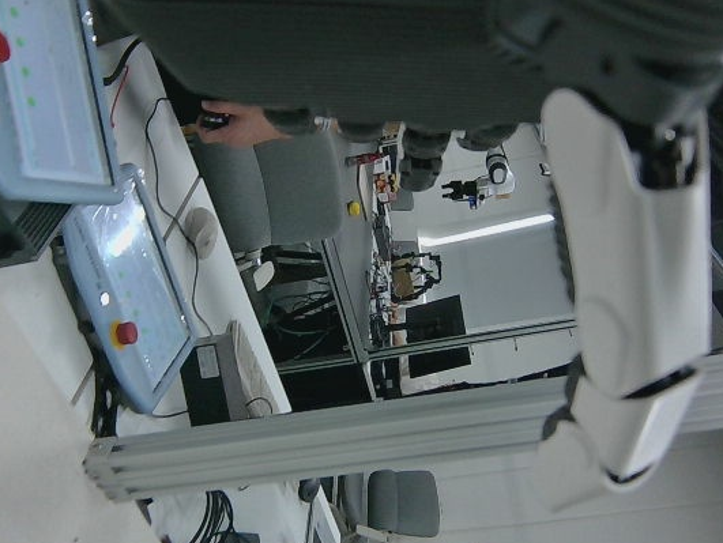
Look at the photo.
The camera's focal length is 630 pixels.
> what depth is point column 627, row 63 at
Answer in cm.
7.5 cm
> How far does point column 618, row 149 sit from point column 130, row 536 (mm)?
704 mm
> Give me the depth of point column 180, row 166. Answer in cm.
104.7 cm
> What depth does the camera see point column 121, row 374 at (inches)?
29.3 in
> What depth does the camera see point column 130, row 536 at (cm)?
66.1 cm
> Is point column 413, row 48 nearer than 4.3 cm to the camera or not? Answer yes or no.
no
